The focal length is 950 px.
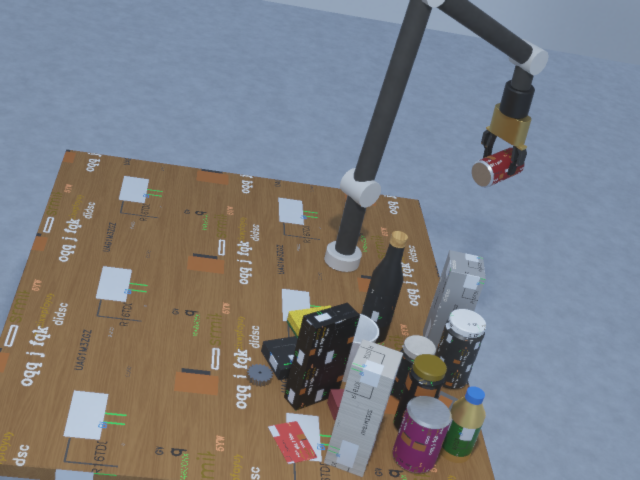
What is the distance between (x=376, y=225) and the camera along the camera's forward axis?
7.192ft

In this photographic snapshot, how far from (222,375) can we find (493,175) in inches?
33.48

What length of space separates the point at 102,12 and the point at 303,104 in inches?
52.91

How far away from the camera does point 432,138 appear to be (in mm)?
4717

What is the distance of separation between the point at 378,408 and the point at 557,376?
2.01 m

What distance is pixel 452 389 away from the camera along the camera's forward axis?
1.76 metres

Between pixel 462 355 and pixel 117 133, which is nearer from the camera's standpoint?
pixel 462 355

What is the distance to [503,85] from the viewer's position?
5.50 meters

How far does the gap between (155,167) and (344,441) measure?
0.96 m

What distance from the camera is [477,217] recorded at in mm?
4139

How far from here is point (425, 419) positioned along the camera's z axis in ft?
4.96

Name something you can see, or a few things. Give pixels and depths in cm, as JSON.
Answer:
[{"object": "box", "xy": [362, 407], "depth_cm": 145.9}]

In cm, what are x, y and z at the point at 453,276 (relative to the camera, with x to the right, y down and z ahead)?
(24.3, 6.7, 172.9)

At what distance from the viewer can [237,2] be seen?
227.45 inches

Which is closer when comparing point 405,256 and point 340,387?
point 340,387

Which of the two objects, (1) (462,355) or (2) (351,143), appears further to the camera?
(2) (351,143)

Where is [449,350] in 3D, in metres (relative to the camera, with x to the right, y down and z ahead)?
(0.234, 0.199, 1.712)

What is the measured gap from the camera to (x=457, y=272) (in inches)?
67.89
